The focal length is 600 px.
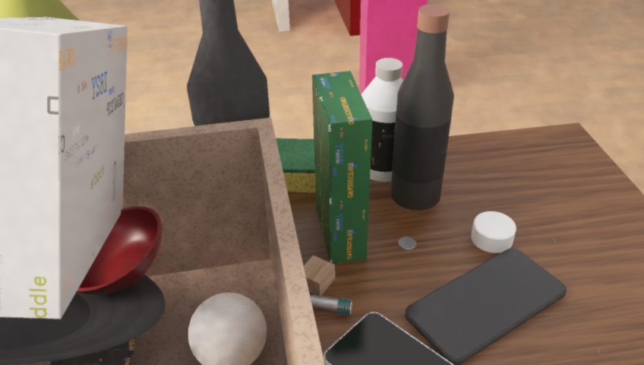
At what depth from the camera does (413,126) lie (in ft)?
2.083

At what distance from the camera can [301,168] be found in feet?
2.329

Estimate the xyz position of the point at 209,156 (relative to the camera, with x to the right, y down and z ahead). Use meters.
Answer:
(-0.103, -0.024, 0.547)

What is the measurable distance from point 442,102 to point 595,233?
233 millimetres

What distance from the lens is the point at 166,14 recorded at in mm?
2799

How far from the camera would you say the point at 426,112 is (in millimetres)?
620

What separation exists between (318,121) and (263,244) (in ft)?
0.466

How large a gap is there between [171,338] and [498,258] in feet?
1.114

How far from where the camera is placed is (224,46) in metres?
0.527

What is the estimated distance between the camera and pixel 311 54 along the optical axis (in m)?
2.448

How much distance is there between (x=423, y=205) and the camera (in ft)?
2.293

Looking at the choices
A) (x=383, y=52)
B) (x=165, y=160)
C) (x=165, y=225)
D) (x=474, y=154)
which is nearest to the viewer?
(x=165, y=160)

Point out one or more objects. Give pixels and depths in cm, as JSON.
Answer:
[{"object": "phone", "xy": [484, 305], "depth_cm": 58.0}, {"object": "ball", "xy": [227, 331], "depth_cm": 49.3}, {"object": "coin", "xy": [406, 243], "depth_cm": 65.7}, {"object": "bowl", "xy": [125, 252], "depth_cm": 51.7}]

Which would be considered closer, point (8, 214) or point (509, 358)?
point (8, 214)

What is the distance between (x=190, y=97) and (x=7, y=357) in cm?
28.1

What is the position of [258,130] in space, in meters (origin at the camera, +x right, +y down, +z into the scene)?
(-0.056, -0.046, 0.533)

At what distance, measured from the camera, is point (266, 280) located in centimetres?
61.7

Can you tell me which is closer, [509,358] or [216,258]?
[509,358]
